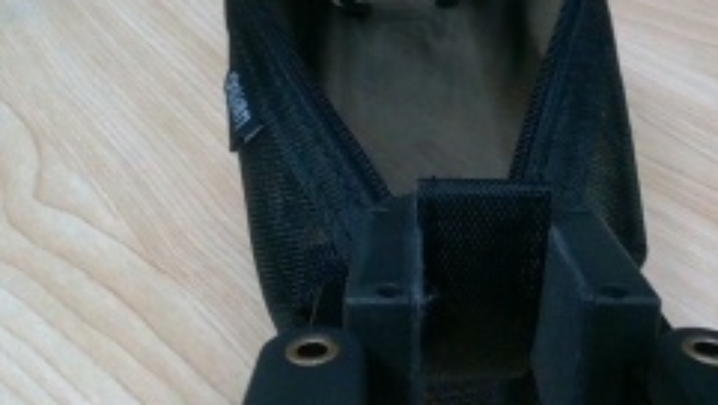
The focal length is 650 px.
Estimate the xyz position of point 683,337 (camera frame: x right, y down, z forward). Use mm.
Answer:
(38, 16, 72)

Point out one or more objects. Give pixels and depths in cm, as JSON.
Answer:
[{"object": "pouch", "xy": [436, 90], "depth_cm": 23.8}]

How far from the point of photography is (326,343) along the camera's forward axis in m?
0.075

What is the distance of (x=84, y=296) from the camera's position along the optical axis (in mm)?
191

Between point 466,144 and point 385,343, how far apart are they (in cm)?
15.1

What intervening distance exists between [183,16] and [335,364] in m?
0.251

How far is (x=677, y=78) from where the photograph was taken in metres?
0.239

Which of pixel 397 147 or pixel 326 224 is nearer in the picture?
pixel 326 224

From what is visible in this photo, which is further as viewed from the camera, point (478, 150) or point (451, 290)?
point (478, 150)

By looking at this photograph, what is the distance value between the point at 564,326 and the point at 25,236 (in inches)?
7.17

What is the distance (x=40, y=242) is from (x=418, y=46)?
15.1 cm

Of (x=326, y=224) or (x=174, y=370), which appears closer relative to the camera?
(x=326, y=224)

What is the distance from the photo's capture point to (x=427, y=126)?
0.226 metres

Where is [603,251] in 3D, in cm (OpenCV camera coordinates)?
(3.2, 0.6, 8.2)

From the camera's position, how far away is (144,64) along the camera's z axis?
0.877 ft

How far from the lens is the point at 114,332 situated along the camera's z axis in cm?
18.2

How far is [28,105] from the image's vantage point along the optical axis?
0.254m

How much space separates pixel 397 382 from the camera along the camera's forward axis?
0.251 feet
